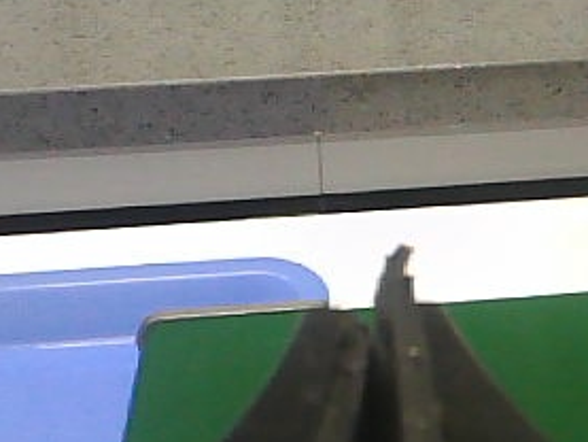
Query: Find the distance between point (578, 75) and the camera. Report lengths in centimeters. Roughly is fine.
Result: The z-distance from the camera to point (578, 75) is 57 centimetres.
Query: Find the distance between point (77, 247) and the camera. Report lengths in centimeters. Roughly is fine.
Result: The z-distance from the camera to point (77, 247) is 62 centimetres.
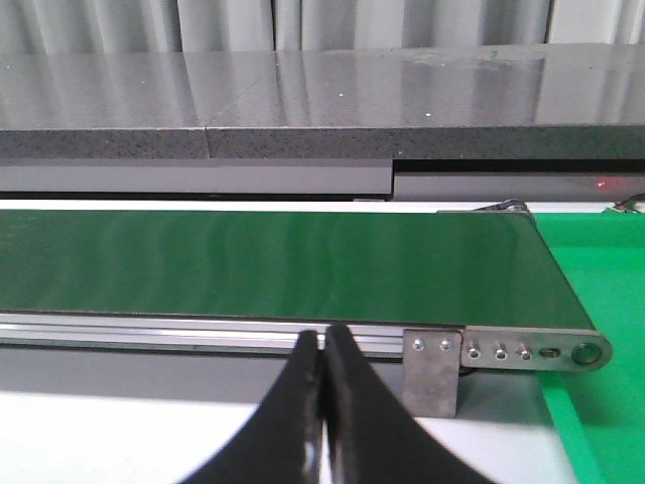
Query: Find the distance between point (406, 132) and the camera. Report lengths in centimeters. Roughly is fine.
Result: The z-distance from the camera to point (406, 132) is 56 centimetres.
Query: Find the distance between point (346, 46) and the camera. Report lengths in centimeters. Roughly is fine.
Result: The z-distance from the camera to point (346, 46) is 118 centimetres.
